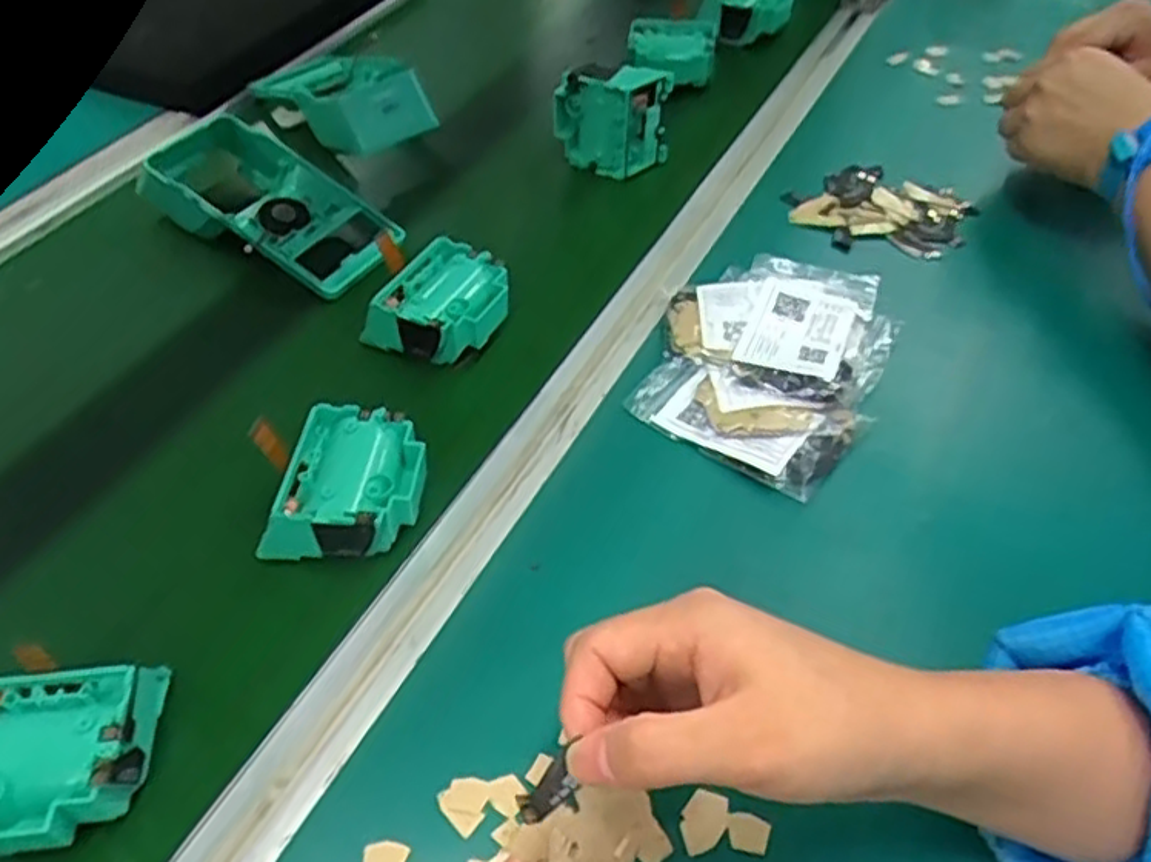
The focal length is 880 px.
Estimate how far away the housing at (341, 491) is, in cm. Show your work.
Endpoints: (256, 557), (412, 422)
Actual size ≈ 10.5 cm
Size in the image = √((412 − 256)² + (557 − 422)²) = 206 px
Depth = focal length × actual size / size in the image = 880 × 10.5 / 206 = 44.9 cm
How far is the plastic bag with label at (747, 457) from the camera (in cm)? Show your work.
Endpoints: (629, 395), (840, 461)
Actual size ≈ 12.5 cm
Size in the image = √((840 − 629)² + (461 − 395)²) = 221 px
Depth = focal length × actual size / size in the image = 880 × 12.5 / 221 = 49.8 cm
